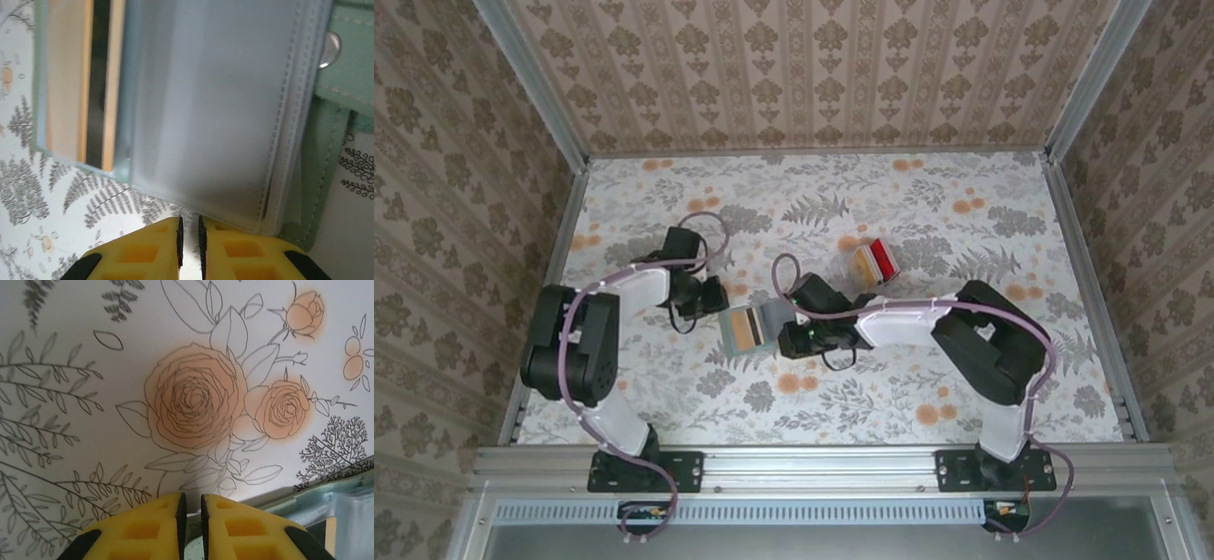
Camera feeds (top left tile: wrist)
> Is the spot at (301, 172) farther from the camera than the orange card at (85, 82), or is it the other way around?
the orange card at (85, 82)
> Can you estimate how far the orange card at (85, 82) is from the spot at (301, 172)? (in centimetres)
9.8 cm
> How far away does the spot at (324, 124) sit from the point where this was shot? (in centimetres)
7.0 cm
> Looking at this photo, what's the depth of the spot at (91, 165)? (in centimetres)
10.6 cm
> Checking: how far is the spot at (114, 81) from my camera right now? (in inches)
3.9 in
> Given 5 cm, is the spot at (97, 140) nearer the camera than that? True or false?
false
